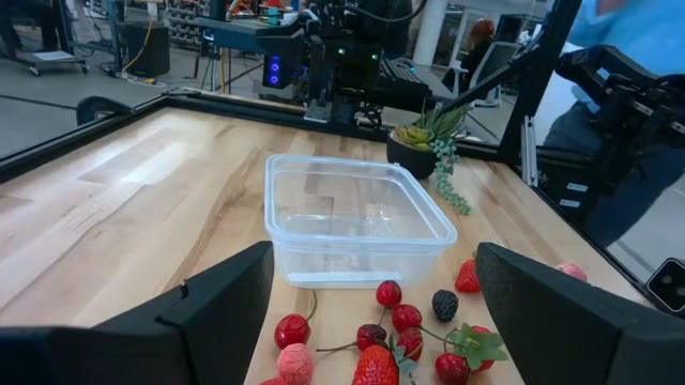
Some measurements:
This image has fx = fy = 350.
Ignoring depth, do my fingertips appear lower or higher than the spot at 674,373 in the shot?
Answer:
Higher
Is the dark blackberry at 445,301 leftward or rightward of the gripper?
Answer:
Right
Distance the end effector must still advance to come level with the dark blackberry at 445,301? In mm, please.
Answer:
158 mm
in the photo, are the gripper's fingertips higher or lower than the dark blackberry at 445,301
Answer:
Higher
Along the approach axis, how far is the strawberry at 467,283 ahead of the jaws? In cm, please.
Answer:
19.7 cm
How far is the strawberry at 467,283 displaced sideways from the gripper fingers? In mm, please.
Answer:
110 mm right
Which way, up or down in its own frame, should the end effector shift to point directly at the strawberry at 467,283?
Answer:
Down
